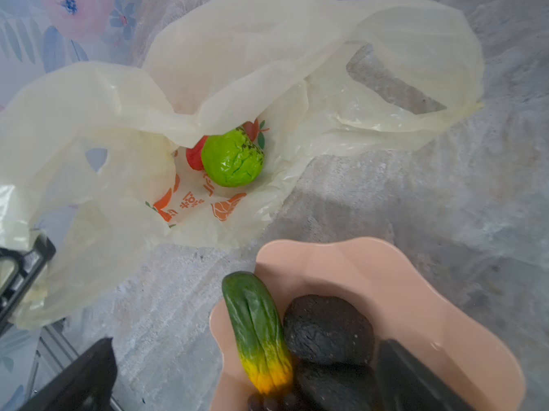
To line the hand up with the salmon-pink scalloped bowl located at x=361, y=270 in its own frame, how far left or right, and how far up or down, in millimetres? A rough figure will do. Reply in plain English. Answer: The in-plane displacement from the gripper axis to the salmon-pink scalloped bowl located at x=361, y=270 amounts to 98mm to the right and 77mm down.
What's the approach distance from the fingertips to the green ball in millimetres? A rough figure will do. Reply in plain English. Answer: 228mm from the fingertips.
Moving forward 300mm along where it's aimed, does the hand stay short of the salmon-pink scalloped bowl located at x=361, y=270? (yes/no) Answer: no
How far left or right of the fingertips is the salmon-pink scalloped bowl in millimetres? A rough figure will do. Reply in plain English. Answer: 98mm to the right to line up with the salmon-pink scalloped bowl.
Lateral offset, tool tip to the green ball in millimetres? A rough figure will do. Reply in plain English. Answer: 22mm to the left.
